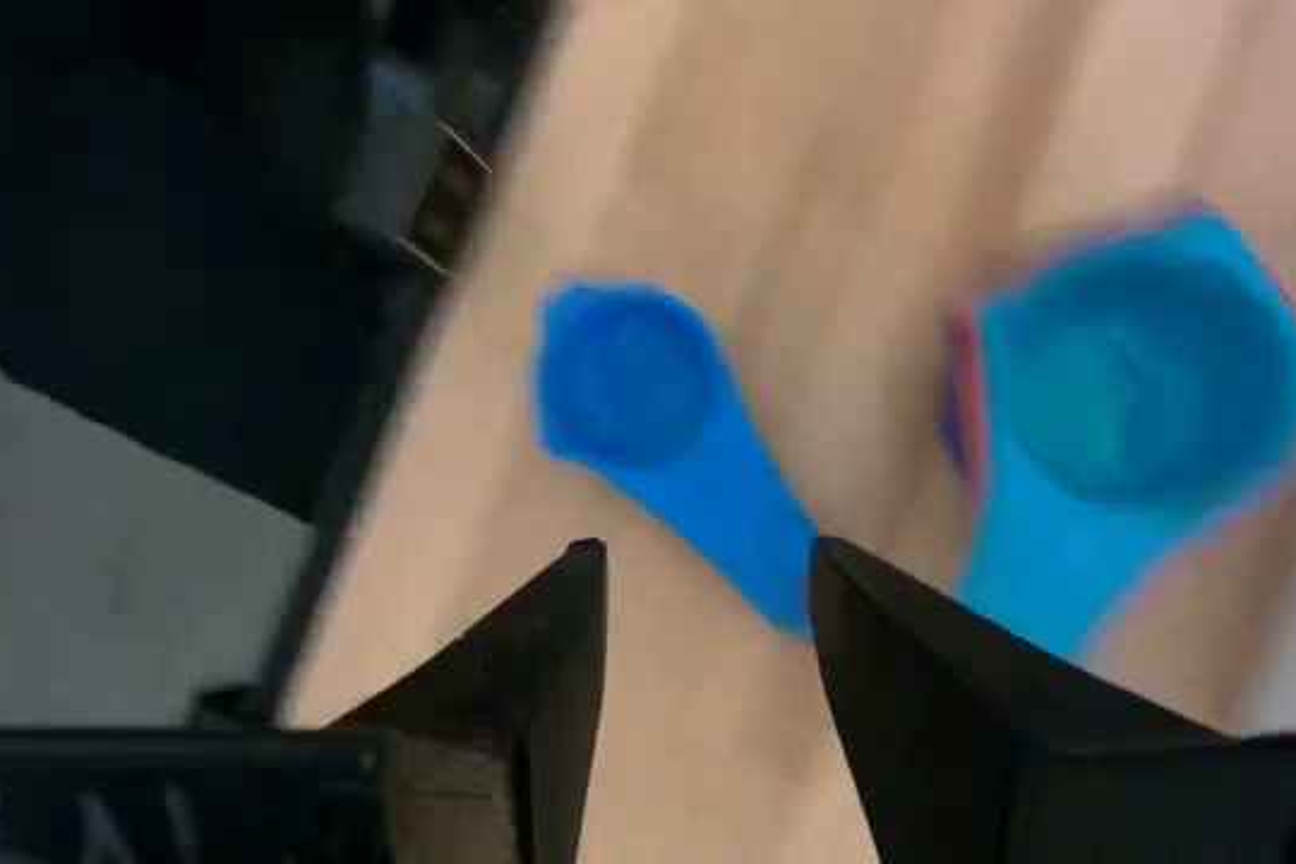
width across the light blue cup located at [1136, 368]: 9.1 cm.
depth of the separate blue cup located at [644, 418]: 27.2 cm.
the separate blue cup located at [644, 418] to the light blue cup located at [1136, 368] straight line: 15.1 cm.
